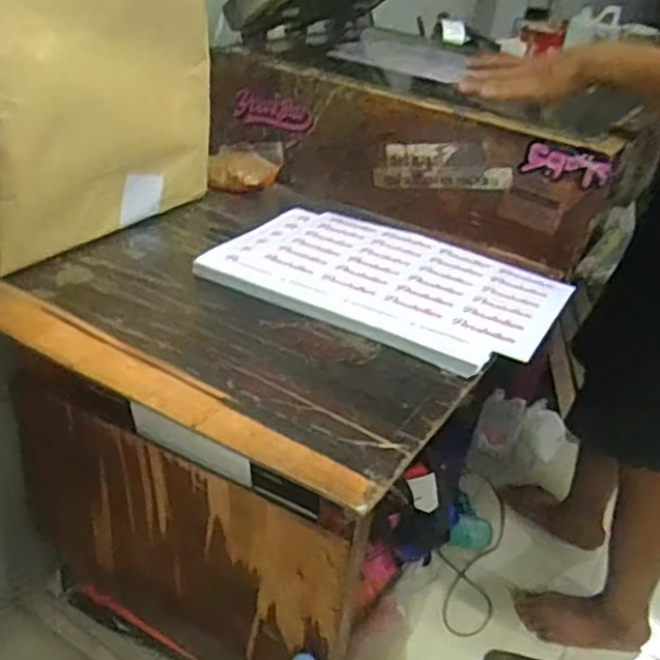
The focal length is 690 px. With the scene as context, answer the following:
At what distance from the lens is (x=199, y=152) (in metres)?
0.937

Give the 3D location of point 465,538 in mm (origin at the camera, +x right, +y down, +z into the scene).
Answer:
(291, 450, 1471)

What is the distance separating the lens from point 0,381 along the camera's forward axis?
40.28 inches

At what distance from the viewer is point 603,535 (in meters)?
1.439

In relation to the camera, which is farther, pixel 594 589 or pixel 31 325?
pixel 594 589

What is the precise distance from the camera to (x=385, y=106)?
3.013 ft

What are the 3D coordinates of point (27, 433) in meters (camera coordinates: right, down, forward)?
(-0.484, 0.166, 1.069)

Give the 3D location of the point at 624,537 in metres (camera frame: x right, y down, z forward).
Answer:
(0.552, 0.392, 1.302)

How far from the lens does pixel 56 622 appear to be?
3.895 feet

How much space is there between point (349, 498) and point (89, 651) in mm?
922

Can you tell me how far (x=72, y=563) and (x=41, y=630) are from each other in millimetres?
143

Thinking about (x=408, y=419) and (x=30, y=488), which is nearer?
(x=408, y=419)

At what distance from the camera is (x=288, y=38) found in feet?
4.059

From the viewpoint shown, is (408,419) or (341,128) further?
(341,128)

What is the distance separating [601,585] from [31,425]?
1.121 meters

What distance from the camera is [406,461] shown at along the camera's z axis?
0.537 metres

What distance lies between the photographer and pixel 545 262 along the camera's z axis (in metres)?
0.888

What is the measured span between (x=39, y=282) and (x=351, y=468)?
1.372 ft

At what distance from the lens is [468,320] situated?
70.1 cm

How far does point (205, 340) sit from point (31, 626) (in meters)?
0.843

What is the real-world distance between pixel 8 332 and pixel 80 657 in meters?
0.790

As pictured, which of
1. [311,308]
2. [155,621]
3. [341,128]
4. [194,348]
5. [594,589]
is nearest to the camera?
[194,348]

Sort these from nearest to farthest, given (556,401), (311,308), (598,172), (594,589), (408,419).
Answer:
(408,419) < (311,308) < (598,172) < (594,589) < (556,401)
